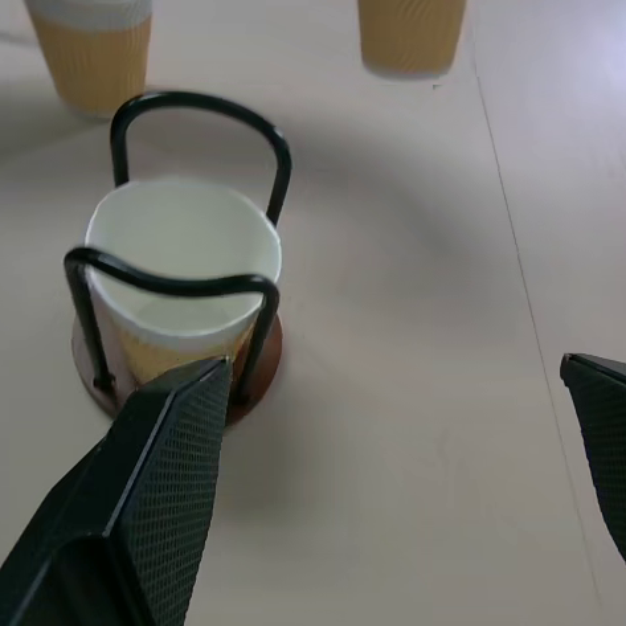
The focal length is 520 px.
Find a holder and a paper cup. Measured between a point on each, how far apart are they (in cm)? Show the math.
Holder: pixel (78, 258), depth ≈ 16.4 cm
Paper cup: pixel (93, 40), depth ≈ 28.4 cm
Gap in the image plane ≈ 14.6 cm
Depth gap = 28.4 - 16.4 = 12.0 cm
Total distance = sqrt(gap in the image plane^2 + depth gap^2) = sqrt(14.6^2 + 12.0^2) = 18.9 cm
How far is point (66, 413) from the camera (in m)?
0.250
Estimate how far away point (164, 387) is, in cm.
7.9
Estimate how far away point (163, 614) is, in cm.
6.8
